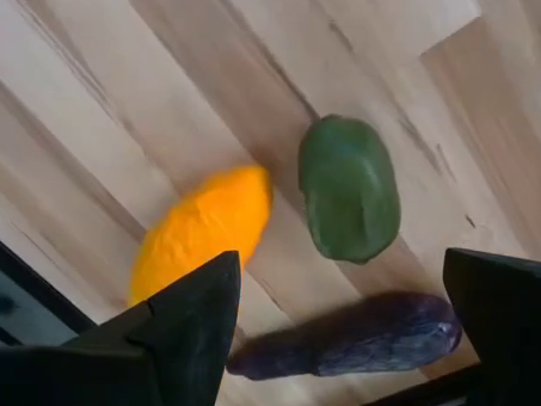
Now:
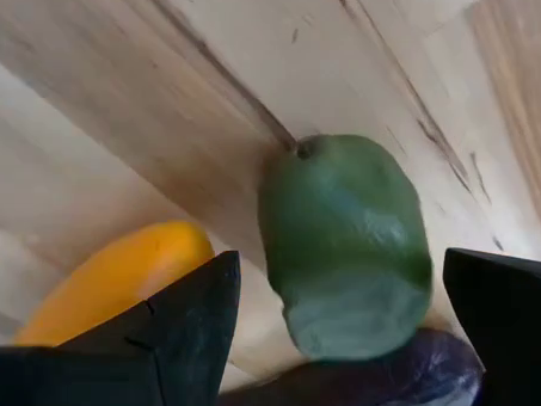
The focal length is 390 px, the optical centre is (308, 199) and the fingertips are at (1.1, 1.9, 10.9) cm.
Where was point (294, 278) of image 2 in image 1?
[314, 187]
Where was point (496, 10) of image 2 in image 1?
[440, 58]
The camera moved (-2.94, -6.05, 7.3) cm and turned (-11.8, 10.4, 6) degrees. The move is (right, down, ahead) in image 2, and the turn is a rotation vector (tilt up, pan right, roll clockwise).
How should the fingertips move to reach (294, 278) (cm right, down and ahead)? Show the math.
In image 1: (314, 187)
Lens distortion: small
Corrected for the turn = (314, 187) rotated by (11.8, -10.4, -6) degrees = (236, 107)
Shift in y = 107 - 278 = -171 px
Pixels from centre = 107 - 199 = -92 px
Depth = (focal length · move down - pixels from centre · move ahead) / shift = (390 · (-6.05) - (-92) · 7.3) / (-171) = (-2359.5 - (-671.6)) / (-171) = -1687.9 / (-171) = 9.9 cm
Right of the camera = (x - centre x) · depth / focal length = (294 - 308) · 9.9 / 390 = -0.4 cm
Down from the camera = (y - centre y) · depth / focal length = (278 - 199) · 9.9 / 390 = 2.0 cm
From the fingertips = (right, down, depth) - fingertips = (-0.4, 2.0, 9.9) - (1.1, 1.9, 10.9) = (-1.5, 0.1, -1.0) cm
Would closing now pinch that exact spot? yes
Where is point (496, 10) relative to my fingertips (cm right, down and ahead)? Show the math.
In image 1: (440, 58)
Lens distortion: small
Corrected for the turn = (440, 58) rotated by (11.8, -10.4, -6) degrees = (354, -44)
Shift in x = 354 - 496 = -142 px
Pixels from centre = 354 - 308 = 46 px
Depth = (focal length · move right - pixels from centre · move ahead) / shift = (390 · (-2.94) - 46 · 7.3) / (-142) = (-1146.6 - 335.8) / (-142) = -1482.4 / (-142) = 10.4 cm
Right of the camera = (x - centre x) · depth / focal length = (496 - 308) · 10.4 / 390 = 5.0 cm
Down from the camera = (y - centre y) · depth / focal length = (10 - 199) · 10.4 / 390 = -5.0 cm
From the fingertips = (right, down, depth) - fingertips = (5.0, -5.0, 10.4) - (1.1, 1.9, 10.9) = (3.9, -6.9, -0.5) cm
Would closing now pinch that exact spot? no
